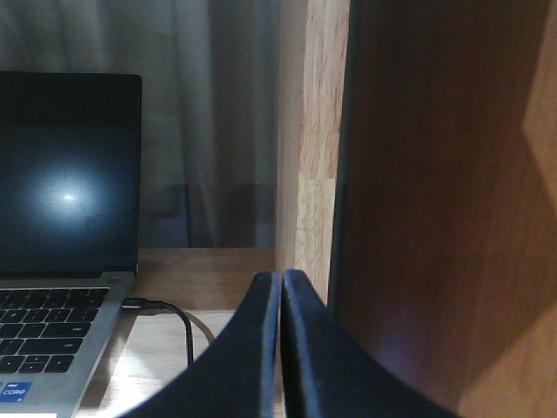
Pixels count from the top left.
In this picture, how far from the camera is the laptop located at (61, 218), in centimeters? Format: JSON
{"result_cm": 47.1}

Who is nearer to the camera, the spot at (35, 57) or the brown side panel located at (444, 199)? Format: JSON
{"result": "brown side panel located at (444, 199)"}

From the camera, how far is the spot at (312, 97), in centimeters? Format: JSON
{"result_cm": 20.5}

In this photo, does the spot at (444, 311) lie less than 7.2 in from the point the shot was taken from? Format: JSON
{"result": false}

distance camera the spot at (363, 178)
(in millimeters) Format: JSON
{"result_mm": 578}

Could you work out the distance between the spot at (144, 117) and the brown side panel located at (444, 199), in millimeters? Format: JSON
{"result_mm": 382}

